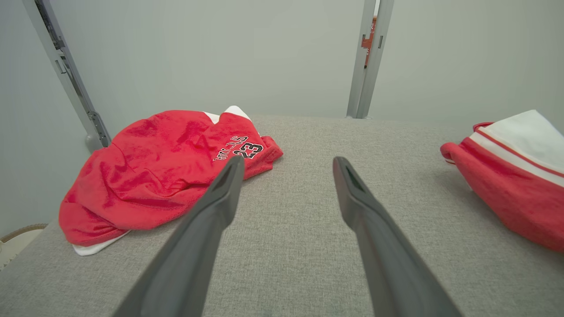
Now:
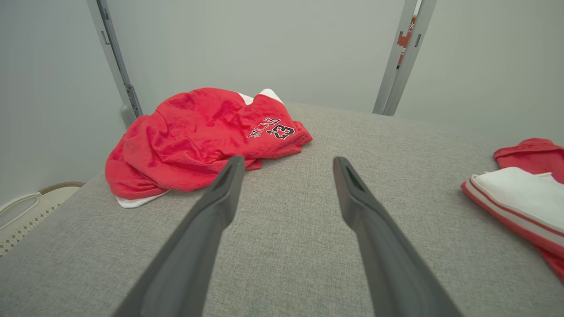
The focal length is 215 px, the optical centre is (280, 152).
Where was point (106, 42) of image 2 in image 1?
[62, 71]
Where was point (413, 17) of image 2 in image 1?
[374, 18]
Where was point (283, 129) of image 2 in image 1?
[251, 147]
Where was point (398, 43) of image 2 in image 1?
[362, 46]
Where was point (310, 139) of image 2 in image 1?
[280, 154]
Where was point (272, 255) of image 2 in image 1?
[245, 290]
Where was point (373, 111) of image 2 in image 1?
[346, 116]
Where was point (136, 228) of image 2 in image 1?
[95, 279]
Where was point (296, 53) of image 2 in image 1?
[264, 64]
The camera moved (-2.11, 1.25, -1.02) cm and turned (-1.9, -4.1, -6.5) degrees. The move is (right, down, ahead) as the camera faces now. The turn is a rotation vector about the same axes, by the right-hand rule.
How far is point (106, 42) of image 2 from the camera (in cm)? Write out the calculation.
Match in image 1: (62, 71)
Lens distortion: too large to triangulate
Estimated depth ≈ 57.3 cm
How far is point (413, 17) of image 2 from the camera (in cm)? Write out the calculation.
Match in image 1: (374, 18)
Lens distortion: small
Without the rotation = (374, 18) rotated by (1.9, 4.1, 6.5) degrees = (411, 16)
Disparity in x = 411 − 413 = -2 px, too small to triangulate
Estimated depth ≈ 58.1 cm
